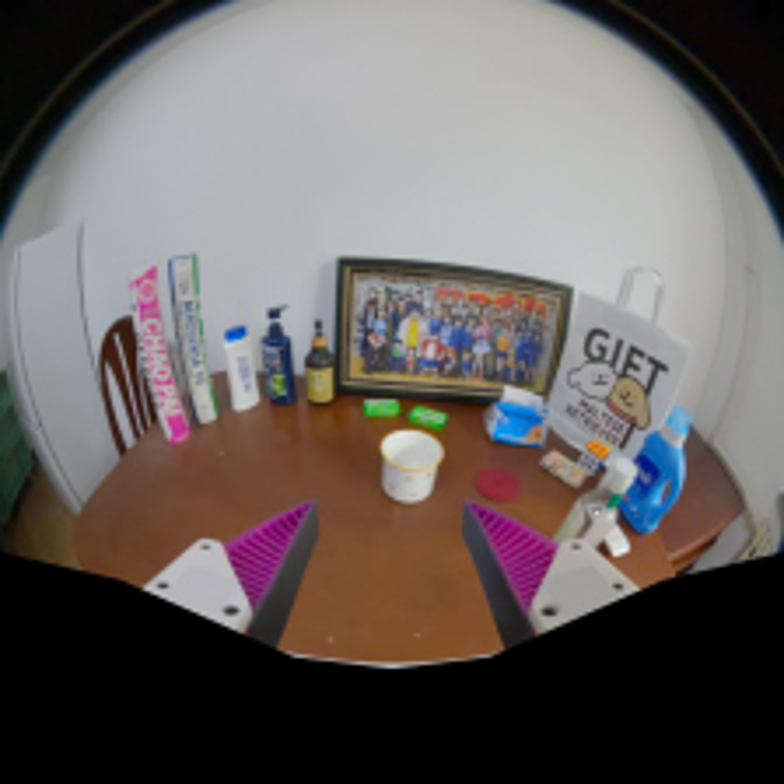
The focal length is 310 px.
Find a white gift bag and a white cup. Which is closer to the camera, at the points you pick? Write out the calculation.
White gift bag: at (617, 376), depth: about 52.0 cm
White cup: at (397, 481), depth: about 46.4 cm
Compare the depths: 46.4 < 52.0
Answer: white cup
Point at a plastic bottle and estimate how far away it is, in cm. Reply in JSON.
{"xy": [274, 348], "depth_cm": 64.1}
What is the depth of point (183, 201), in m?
0.61
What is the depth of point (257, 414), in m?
0.67
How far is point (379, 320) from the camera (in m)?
0.73
